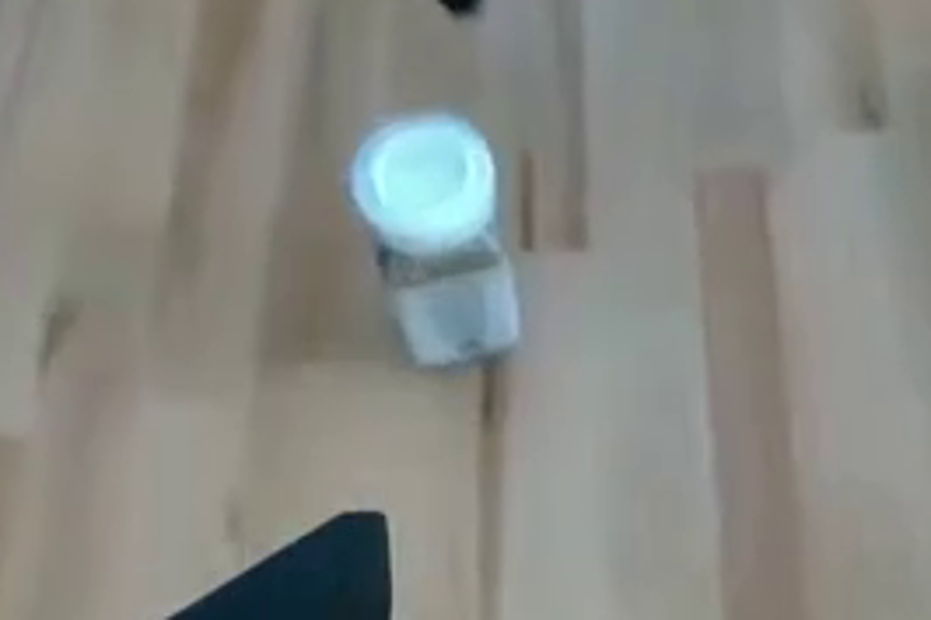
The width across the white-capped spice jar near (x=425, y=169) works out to four centimetres.
